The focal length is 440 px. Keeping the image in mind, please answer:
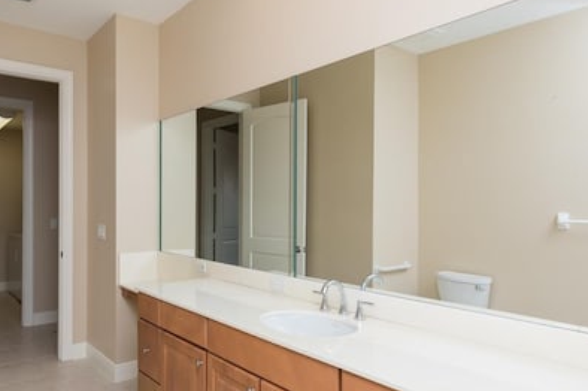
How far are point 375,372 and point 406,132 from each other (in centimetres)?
101

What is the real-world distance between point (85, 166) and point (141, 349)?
1.91 m

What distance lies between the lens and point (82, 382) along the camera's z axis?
309 centimetres

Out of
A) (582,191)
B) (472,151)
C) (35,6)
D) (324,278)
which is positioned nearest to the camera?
(582,191)

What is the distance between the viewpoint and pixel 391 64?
6.30 feet

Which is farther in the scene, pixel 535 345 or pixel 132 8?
pixel 132 8

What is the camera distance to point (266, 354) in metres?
1.59

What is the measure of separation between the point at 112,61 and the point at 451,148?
2613mm

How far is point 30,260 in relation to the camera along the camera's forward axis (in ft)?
14.9

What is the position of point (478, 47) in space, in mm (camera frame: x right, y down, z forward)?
(628, -514, 1667)

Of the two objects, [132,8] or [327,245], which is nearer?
[327,245]

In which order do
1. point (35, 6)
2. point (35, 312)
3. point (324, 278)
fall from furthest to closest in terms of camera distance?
point (35, 312) → point (35, 6) → point (324, 278)

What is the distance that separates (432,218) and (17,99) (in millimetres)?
4247

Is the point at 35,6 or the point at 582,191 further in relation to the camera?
the point at 35,6

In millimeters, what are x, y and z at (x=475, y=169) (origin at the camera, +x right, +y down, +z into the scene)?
(626, -89, 1672)

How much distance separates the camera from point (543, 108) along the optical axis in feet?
4.91

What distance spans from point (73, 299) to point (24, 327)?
149cm

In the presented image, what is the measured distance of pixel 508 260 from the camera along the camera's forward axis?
5.10 feet

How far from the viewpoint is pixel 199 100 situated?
300 cm

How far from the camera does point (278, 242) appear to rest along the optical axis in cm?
243

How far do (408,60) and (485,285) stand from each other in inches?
35.7

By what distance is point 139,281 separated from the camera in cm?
324

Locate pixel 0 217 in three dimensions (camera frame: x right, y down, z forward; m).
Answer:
(-4.54, 0.33, 6.34)
